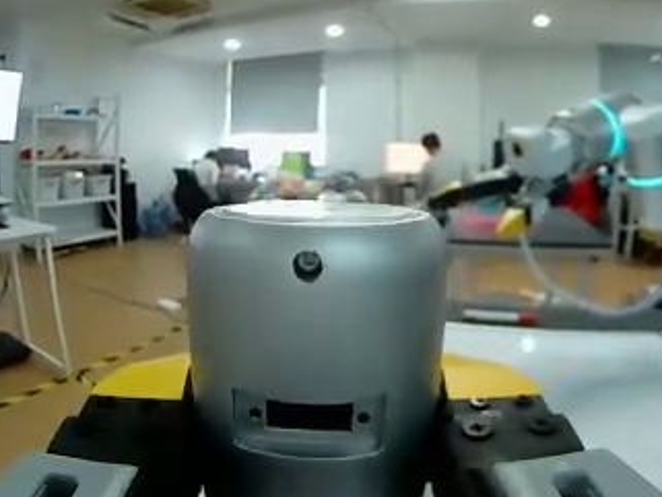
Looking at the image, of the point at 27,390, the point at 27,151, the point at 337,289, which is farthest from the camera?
the point at 27,151

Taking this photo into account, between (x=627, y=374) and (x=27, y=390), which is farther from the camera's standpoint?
(x=27, y=390)

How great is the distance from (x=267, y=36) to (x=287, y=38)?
0.24 m

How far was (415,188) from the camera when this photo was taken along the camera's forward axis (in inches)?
184.73

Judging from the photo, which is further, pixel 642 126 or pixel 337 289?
pixel 642 126

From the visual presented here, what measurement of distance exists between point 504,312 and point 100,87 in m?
5.09

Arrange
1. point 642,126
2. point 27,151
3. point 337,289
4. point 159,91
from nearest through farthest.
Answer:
point 337,289, point 642,126, point 27,151, point 159,91

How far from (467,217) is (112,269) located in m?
3.14

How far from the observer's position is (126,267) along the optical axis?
3727 millimetres

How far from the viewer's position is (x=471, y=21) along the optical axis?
12.787 feet

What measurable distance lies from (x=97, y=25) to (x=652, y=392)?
5436 millimetres

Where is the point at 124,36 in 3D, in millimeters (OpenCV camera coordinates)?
(-2543, -2495, 4431)

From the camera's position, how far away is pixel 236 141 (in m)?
5.51

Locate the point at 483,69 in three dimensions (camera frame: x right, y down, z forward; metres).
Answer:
(1.779, -2.004, 4.496)

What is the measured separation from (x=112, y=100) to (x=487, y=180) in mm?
5049

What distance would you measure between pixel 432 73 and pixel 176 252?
3.52 m

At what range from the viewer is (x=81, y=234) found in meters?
4.28

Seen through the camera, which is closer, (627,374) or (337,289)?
(337,289)

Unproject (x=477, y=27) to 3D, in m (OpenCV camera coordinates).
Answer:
(1.592, -2.293, 4.036)

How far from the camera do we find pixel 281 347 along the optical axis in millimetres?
72

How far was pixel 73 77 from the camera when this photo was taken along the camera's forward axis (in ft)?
13.27

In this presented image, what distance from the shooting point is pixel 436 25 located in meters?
4.10

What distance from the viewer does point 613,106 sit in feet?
1.82
